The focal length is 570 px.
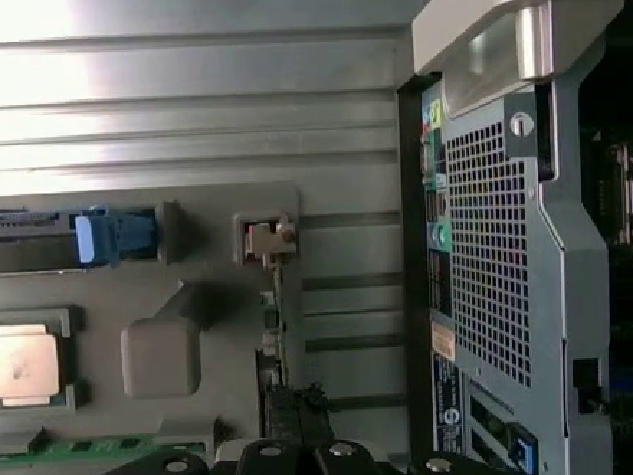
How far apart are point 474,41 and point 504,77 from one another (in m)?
0.026

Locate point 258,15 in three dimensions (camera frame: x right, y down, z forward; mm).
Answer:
(-37, -142, 357)

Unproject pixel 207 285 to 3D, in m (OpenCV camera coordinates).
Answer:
(-0.069, 0.030, 0.355)

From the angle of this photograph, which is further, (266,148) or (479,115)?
(266,148)

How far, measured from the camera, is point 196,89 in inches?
13.98

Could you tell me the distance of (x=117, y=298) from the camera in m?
0.348

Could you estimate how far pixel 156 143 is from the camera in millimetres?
354

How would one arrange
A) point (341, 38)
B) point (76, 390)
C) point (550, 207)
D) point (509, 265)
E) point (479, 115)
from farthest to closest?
point (341, 38) → point (76, 390) → point (479, 115) → point (509, 265) → point (550, 207)

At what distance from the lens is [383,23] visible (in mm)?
365

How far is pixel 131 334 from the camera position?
0.214m

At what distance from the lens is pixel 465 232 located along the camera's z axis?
0.976 feet

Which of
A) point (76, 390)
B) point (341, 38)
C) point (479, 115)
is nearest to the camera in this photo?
point (479, 115)

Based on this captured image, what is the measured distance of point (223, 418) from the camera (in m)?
0.360

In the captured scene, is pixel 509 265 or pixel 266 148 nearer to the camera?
pixel 509 265

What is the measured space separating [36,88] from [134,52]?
0.066 meters

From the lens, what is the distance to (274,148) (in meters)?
0.362

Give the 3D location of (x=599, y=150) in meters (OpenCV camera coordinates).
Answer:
(0.175, -0.054, 0.364)

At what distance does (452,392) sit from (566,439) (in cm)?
15.5

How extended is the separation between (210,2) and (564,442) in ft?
1.010

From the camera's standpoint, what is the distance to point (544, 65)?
0.688 ft

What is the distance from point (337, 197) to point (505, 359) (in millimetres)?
153

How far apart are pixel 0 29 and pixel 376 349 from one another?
0.316 metres
